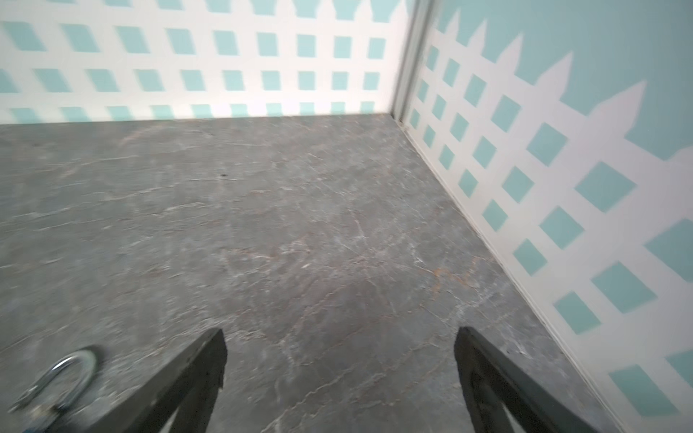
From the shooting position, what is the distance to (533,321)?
0.212m

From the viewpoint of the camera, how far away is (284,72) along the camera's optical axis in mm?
409

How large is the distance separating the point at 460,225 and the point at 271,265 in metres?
0.213

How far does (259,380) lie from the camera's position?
0.168 m

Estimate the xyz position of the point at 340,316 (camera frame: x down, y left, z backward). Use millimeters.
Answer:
(84, 0, -201)

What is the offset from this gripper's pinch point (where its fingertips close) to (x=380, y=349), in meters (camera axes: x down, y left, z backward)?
(0.052, -0.032, -0.093)

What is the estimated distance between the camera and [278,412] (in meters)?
0.157

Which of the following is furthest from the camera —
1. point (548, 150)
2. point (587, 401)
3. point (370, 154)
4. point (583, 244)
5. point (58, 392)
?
point (370, 154)

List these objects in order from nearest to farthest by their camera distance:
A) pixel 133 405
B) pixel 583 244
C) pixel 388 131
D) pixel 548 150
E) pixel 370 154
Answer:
pixel 133 405 → pixel 583 244 → pixel 548 150 → pixel 370 154 → pixel 388 131

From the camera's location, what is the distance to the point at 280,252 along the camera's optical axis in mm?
236

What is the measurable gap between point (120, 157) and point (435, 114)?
0.455 metres

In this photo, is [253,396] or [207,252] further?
[207,252]

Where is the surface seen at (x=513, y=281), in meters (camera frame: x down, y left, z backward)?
(0.069, -0.171, -0.239)

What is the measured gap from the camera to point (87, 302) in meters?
0.191

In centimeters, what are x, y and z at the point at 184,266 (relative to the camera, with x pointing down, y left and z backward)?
(4.9, 14.0, -21.8)

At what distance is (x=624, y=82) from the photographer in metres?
0.183

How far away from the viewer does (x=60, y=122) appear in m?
0.377

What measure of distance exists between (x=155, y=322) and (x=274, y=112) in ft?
1.184

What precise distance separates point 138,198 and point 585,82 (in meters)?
0.443

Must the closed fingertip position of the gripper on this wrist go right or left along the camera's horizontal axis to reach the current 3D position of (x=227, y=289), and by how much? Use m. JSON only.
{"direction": "left", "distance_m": 0.096}

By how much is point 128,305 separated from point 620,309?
39.8 centimetres

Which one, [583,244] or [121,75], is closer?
[583,244]

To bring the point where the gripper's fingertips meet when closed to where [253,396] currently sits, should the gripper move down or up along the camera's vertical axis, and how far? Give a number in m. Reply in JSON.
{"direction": "down", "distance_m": 0.067}

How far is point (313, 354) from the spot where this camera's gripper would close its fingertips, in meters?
0.103

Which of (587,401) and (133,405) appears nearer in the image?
(133,405)

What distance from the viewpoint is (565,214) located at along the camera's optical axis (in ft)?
0.759

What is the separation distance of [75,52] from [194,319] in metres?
0.402
